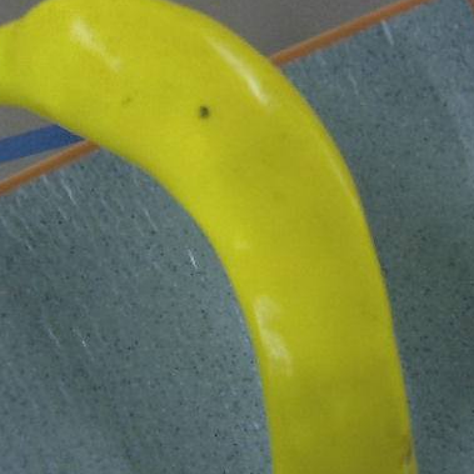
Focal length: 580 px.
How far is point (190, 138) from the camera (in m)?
0.125
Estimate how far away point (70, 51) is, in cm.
12.9
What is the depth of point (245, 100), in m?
0.123
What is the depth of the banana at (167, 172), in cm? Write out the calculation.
Actual size ~ 13.2 cm
Edges: (24, 16), (412, 440)
Size in the image = sqrt((412 - 24)**2 + (440 - 16)**2) = 575 px
Distance = focal length * actual size / size in the image = 580 * 13.2 / 575 = 13.3 cm
